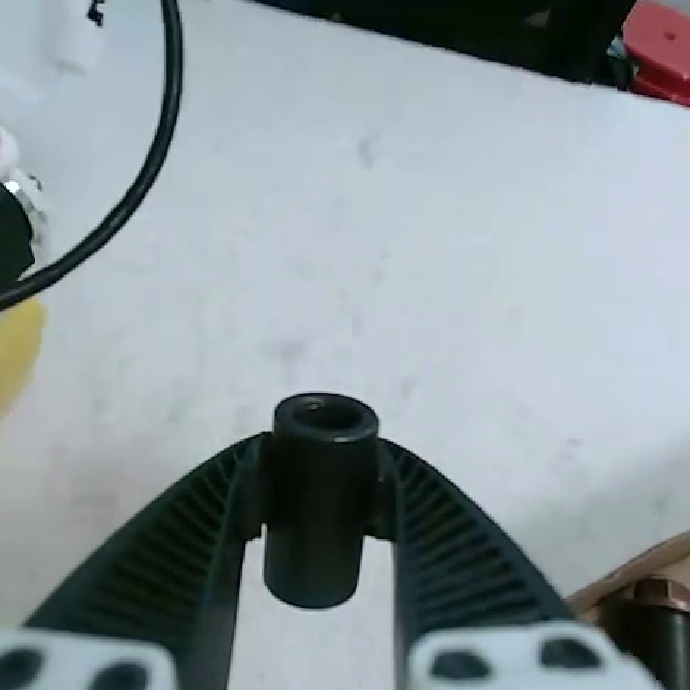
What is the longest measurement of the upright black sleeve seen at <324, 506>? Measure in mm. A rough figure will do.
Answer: 42 millimeters
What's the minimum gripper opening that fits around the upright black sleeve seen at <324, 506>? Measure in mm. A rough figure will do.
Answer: 21 millimeters
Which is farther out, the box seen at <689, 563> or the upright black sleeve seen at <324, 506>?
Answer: The box
